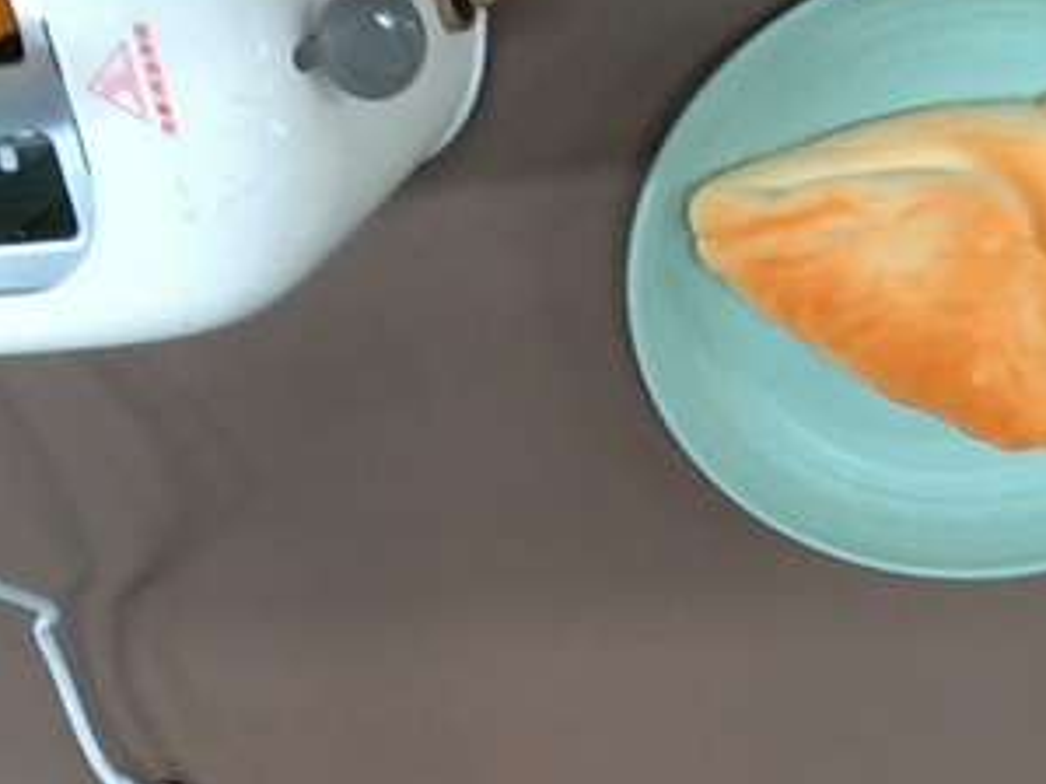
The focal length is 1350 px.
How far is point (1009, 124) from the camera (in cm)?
37.1
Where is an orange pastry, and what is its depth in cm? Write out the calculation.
Pixel: (942, 267)
Endpoints: (893, 117), (935, 415)
Apparent size = √((935 - 893)² + (415 - 117)²) = 301 px
Actual size ≈ 8.7 cm
Depth = focal length · actual size / apparent size = 1350 · 8.7 / 301 = 39.0 cm
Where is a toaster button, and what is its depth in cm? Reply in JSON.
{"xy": [358, 40], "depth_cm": 28.1}
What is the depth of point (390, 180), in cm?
36.0
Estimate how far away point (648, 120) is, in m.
0.420
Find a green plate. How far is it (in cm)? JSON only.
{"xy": [841, 421], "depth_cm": 44.5}
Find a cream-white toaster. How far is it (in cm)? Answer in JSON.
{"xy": [19, 22], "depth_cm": 29.5}
